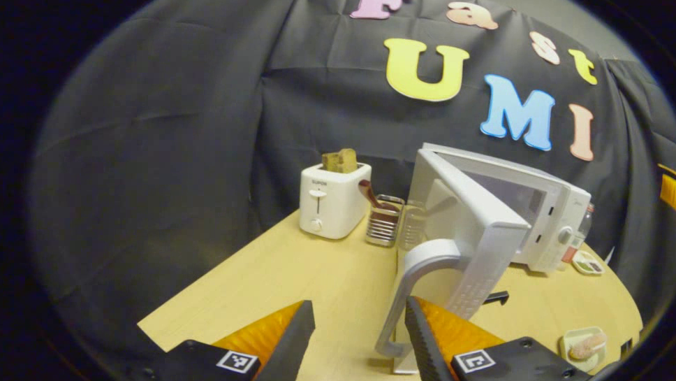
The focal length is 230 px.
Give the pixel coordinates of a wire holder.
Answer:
[385,222]

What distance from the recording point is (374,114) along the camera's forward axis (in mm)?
849

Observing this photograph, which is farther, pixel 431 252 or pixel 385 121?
pixel 385 121

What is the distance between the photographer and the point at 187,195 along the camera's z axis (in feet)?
2.121

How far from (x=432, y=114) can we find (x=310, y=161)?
0.562 m

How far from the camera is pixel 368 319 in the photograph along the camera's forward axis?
0.992 ft

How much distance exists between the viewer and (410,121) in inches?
32.55

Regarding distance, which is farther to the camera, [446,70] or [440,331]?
[446,70]

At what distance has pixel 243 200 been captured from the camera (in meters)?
0.925

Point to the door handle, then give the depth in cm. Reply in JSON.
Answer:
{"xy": [406, 292], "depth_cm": 13.2}

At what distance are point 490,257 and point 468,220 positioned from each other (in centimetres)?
3.1

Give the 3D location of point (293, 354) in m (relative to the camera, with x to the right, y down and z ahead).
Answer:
(-0.028, 0.101, 0.090)

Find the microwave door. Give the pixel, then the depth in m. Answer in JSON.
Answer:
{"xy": [472, 229], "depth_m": 0.112}

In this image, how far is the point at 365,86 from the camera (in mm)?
815

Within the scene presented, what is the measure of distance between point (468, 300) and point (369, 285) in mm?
311

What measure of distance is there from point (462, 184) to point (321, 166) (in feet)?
1.561

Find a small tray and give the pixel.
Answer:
[580,349]

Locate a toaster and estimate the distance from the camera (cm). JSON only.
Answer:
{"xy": [334, 198], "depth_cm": 51.5}

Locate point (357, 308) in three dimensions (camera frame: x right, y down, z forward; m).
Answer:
(0.029, 0.227, 0.329)

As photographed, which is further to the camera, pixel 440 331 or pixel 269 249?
pixel 269 249

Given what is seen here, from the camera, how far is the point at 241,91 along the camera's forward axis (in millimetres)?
771

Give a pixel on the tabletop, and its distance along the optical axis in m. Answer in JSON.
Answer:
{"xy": [276, 278], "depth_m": 0.393}

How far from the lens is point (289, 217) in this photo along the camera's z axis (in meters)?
0.667
